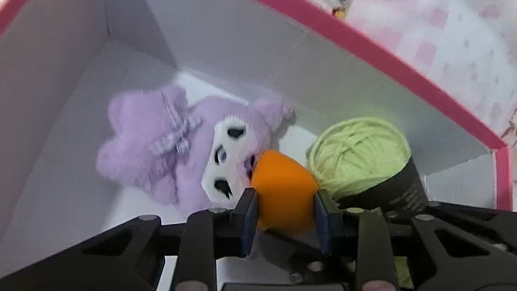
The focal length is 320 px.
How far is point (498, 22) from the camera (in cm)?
19.3
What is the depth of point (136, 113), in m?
0.163
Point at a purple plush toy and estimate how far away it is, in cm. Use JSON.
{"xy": [194, 156], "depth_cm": 16.6}
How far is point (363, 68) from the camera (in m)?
0.166
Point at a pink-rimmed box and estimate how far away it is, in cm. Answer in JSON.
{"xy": [130, 3], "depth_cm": 16.5}
